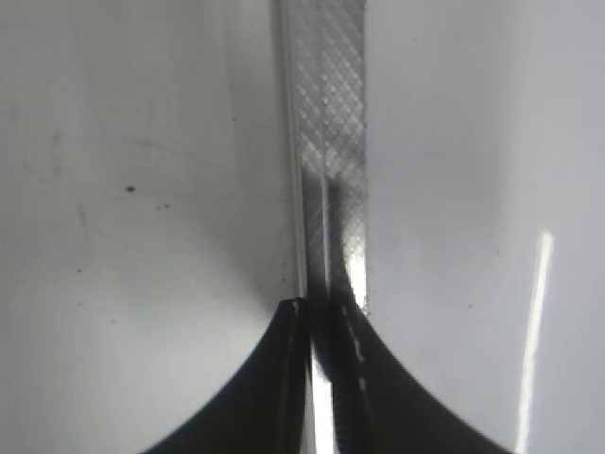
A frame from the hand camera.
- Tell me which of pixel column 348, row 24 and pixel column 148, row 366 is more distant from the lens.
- Pixel column 148, row 366.
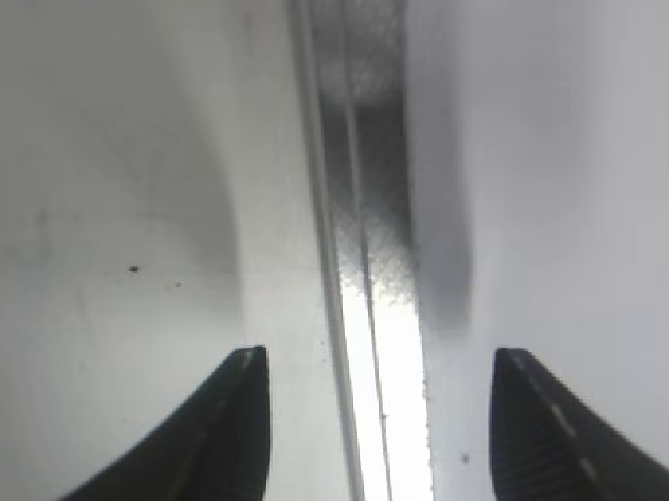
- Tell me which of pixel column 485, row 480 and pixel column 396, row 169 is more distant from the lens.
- Pixel column 485, row 480.
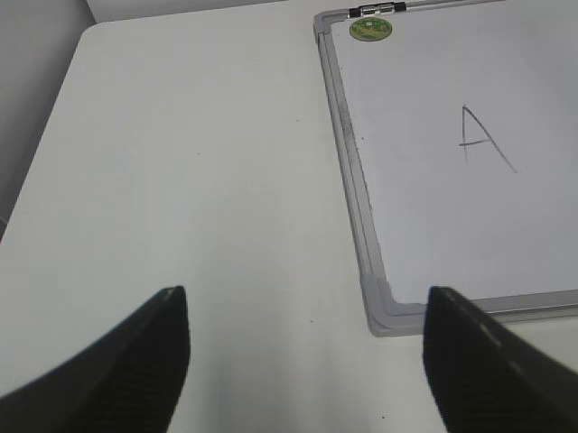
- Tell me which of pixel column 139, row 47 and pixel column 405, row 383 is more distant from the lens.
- Pixel column 139, row 47.
